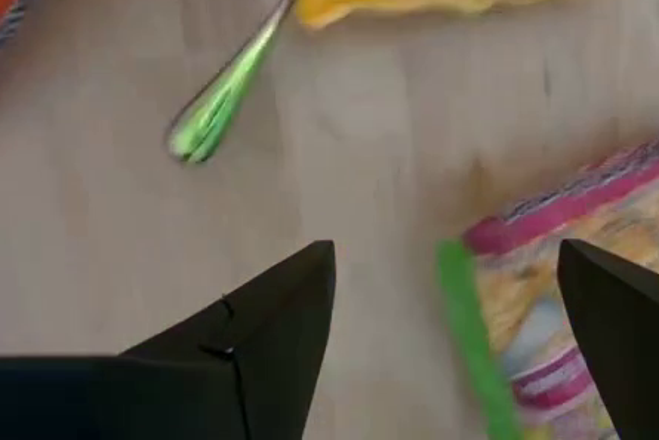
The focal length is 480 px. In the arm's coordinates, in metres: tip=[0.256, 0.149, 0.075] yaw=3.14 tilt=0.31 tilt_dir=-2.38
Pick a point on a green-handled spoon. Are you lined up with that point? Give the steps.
Green-handled spoon: pixel (200, 122)
Where the gripper would land: (383, 195)
Offset right in the picture ≈ -0.061 m
Offset up in the picture ≈ 0.028 m
Picture right, in the arm's axes = (cos(yaw), sin(yaw)) = (cos(3.14), sin(3.14)) = (-1.000, 0.002)
Picture up, in the arm's axes = (-sin(yaw), cos(yaw)) = (-0.002, -1.000)
Move = offset right × picture right + offset up × picture up = -0.061 × (-1.000, 0.002) + 0.028 × (-0.002, -1.000) = (0.061, -0.028) m
Goal = tip + move = (0.256, 0.149) + (0.061, -0.028) = (0.317, 0.121) m
Distance to move = √(0.061² + (-0.028)²) = 0.067 m
Lined up (within 0.02 m)? 0.067 ≥ 0.02, so no
